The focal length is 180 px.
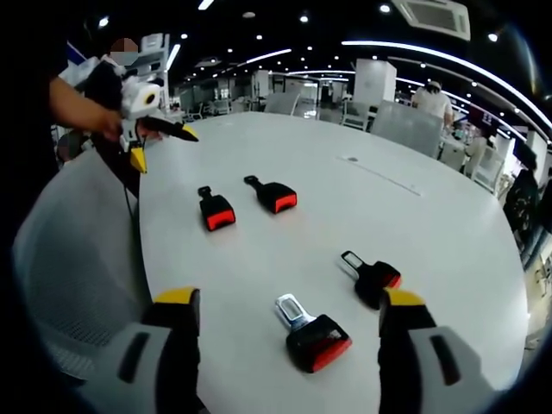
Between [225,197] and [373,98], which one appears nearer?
[225,197]

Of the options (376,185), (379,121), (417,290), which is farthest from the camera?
(379,121)

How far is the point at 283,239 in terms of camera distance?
0.879 feet

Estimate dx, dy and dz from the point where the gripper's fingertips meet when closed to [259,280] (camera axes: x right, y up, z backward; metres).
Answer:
(-0.032, -0.023, -0.085)

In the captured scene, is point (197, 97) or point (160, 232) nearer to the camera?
point (160, 232)

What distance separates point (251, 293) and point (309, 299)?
2.65 inches

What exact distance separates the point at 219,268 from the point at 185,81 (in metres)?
7.007

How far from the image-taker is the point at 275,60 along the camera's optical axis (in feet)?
16.306

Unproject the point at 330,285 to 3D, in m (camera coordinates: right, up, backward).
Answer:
(0.059, -0.091, -0.204)

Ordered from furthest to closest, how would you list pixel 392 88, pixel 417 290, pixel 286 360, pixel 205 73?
pixel 205 73 → pixel 392 88 → pixel 417 290 → pixel 286 360

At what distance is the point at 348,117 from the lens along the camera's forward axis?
2782 millimetres

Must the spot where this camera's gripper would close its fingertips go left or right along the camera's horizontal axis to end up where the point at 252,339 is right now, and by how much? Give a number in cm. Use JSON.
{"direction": "left", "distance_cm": 3.4}

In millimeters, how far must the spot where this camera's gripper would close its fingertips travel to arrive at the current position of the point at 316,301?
83

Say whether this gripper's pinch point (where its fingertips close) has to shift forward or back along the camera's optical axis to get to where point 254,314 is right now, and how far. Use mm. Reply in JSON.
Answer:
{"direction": "forward", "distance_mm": 48}

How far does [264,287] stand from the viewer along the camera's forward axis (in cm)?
20.2

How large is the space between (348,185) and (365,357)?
0.357m

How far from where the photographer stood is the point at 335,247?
0.839ft

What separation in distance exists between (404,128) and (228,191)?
1038 mm

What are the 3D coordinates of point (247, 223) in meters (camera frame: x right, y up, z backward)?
(-0.056, -0.020, -0.294)

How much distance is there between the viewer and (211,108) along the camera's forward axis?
4.597 metres

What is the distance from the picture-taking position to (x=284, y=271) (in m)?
0.222

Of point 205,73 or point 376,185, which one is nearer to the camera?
point 376,185

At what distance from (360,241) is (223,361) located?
0.815ft

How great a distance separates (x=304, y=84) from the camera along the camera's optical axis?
17.331ft

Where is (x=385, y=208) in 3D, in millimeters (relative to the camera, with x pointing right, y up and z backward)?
(218, 6, -339)

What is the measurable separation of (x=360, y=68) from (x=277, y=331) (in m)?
5.936

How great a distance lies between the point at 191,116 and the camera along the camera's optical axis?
411.4 centimetres
